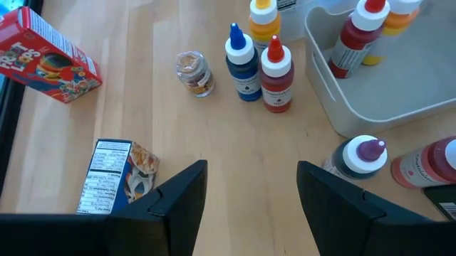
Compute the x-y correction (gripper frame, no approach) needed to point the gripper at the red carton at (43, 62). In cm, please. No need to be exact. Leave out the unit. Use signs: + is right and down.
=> -25, -4
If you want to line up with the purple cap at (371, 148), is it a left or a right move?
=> right
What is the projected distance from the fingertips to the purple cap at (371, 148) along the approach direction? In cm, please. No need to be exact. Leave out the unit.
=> 5
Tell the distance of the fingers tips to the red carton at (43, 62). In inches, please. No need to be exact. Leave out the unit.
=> 13
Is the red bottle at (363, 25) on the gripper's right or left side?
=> right
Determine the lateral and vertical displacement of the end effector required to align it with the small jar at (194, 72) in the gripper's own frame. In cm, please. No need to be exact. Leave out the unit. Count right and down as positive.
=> -5, -3
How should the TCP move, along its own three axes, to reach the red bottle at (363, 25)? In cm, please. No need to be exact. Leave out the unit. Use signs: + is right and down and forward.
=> 11, -7, 13
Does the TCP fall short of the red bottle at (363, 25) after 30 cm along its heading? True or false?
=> false
